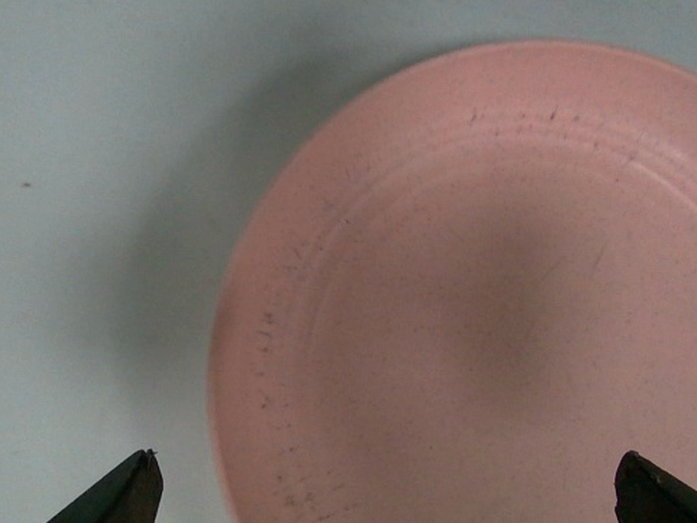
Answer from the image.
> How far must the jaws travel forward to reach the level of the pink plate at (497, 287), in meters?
roughly 0.10m
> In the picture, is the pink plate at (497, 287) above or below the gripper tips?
above
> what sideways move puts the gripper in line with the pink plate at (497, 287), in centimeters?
right 5cm
